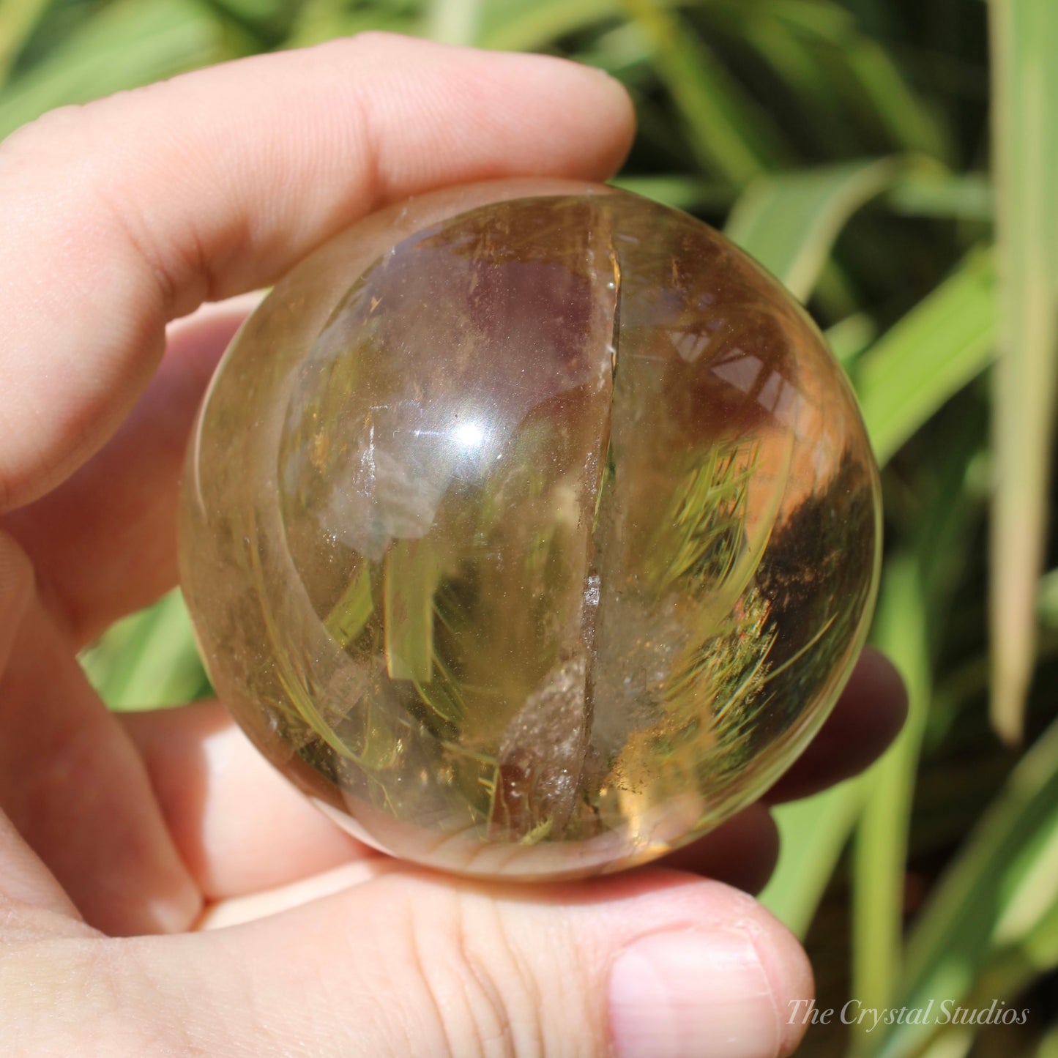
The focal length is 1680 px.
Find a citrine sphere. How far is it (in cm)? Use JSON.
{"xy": [530, 529], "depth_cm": 15.7}
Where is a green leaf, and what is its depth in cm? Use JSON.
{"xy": [889, 794], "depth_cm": 23.9}
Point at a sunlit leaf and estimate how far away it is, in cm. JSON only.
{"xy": [928, 356], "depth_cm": 23.9}
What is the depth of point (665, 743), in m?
0.164
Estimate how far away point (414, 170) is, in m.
0.217
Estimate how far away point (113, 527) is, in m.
0.217
